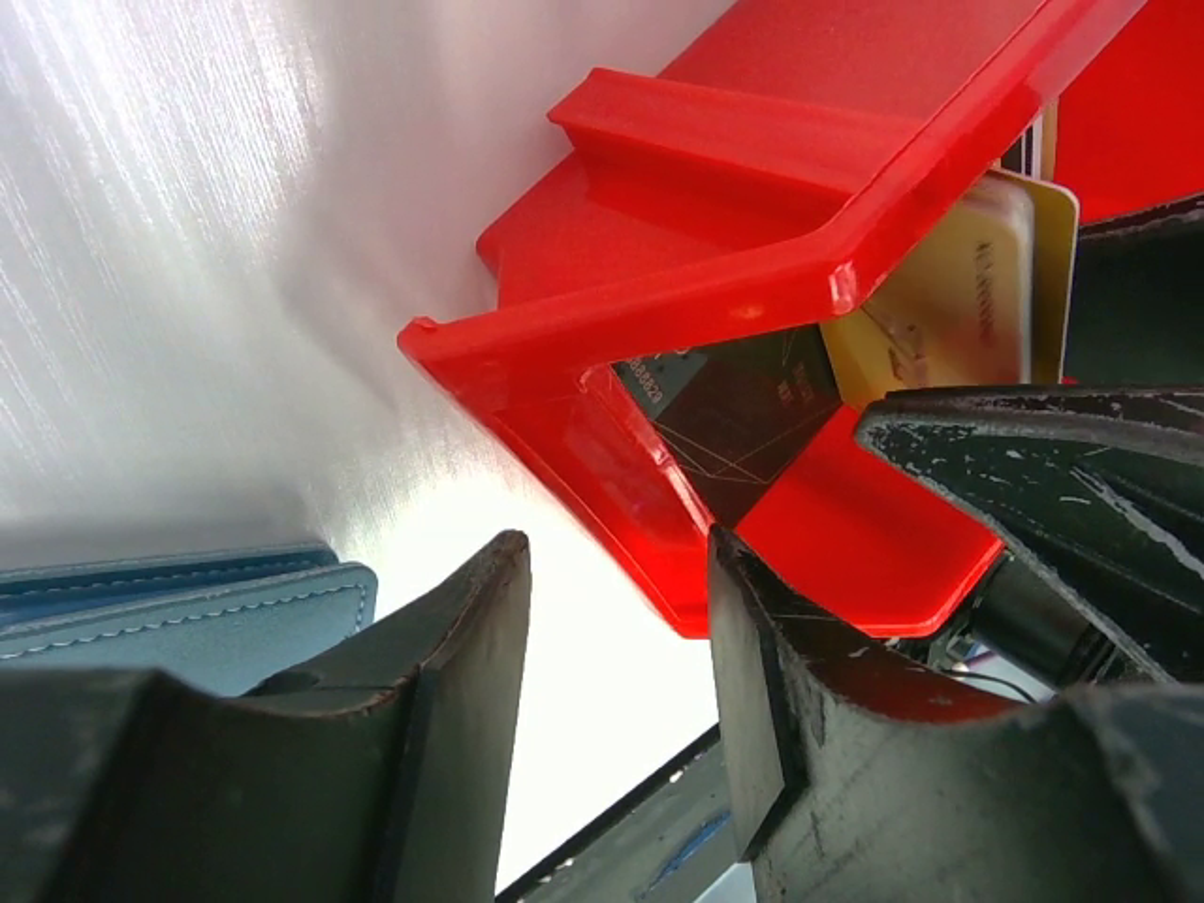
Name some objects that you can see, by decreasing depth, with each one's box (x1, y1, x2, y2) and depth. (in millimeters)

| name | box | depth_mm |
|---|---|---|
| black card | [615, 325, 841, 527] | 171 |
| blue leather wallet | [0, 547, 376, 696] | 125 |

